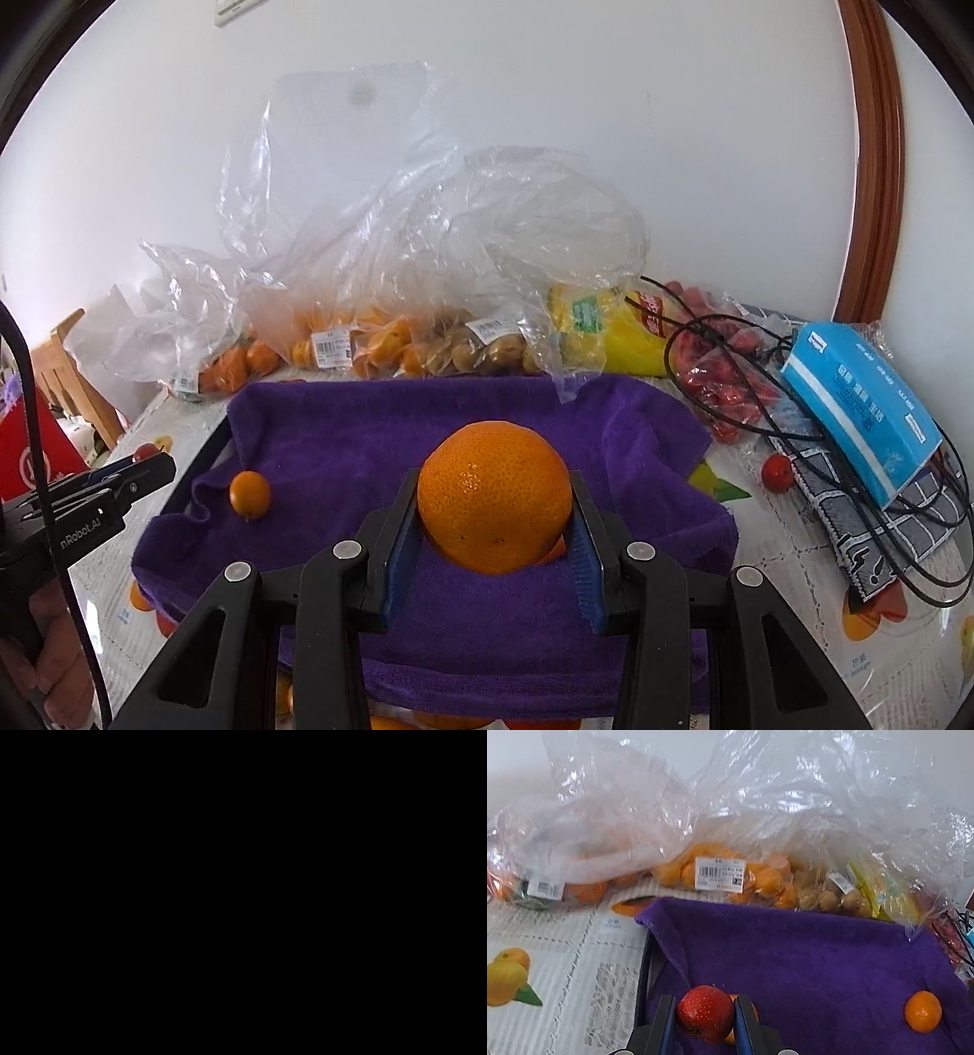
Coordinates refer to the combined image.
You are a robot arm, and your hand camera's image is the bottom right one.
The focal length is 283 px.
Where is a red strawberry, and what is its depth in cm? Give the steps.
Position in the image: (705, 1013)
Edges: (694, 1037), (719, 988)
Apparent span = √((719 − 694)² + (1037 − 988)²) = 55 px
True span ≈ 2.2 cm
Distance from the camera = focal length × true span / apparent span = 283 × 2.2 / 55 = 11.3 cm
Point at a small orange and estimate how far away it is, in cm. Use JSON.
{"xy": [923, 1012], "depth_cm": 19.4}
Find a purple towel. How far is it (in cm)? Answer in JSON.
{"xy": [800, 961], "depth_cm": 25.9}
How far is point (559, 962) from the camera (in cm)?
22.2
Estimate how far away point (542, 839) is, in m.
0.204
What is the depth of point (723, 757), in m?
0.196
